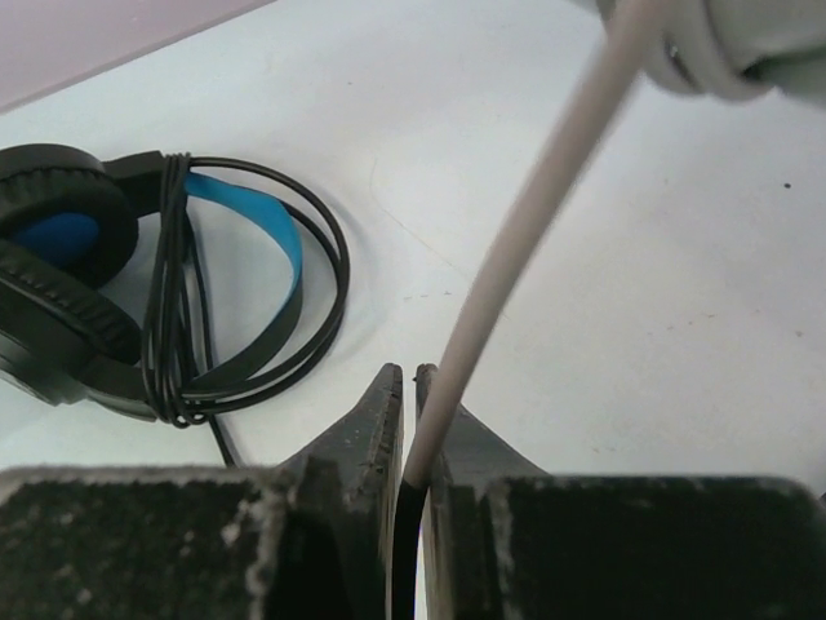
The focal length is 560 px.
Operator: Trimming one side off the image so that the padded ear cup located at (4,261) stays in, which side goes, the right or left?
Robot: right
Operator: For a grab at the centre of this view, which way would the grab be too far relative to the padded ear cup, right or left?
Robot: right
